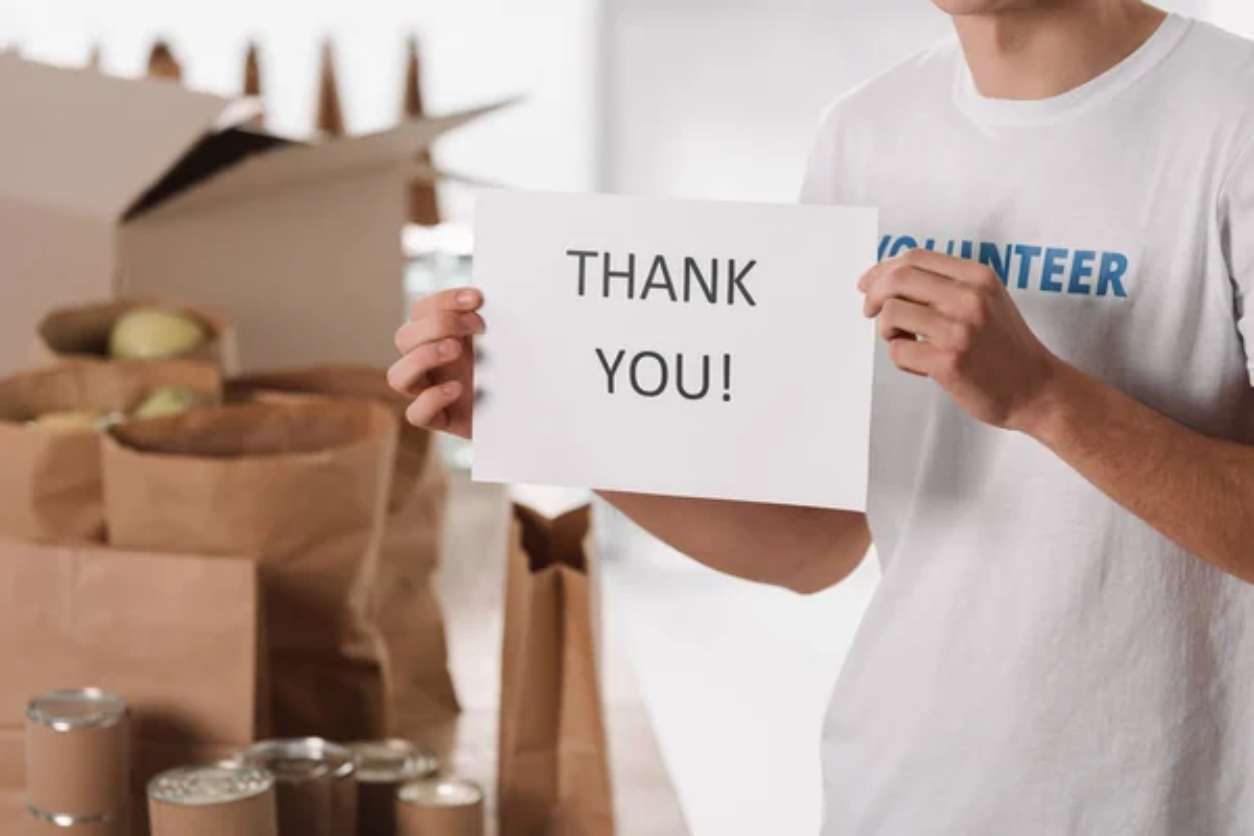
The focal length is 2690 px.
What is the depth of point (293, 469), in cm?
203.3
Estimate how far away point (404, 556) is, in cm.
237.6
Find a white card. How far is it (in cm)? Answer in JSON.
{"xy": [676, 347], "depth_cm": 178.4}
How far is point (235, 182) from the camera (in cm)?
267.9
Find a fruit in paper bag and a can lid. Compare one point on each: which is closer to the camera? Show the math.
Fruit in paper bag: at (155, 335), depth ≈ 250.8 cm
Can lid: at (210, 784), depth ≈ 184.1 cm
Compare the depths: 184.1 < 250.8
Closer: can lid
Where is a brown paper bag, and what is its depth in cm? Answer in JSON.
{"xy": [398, 554], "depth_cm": 236.9}
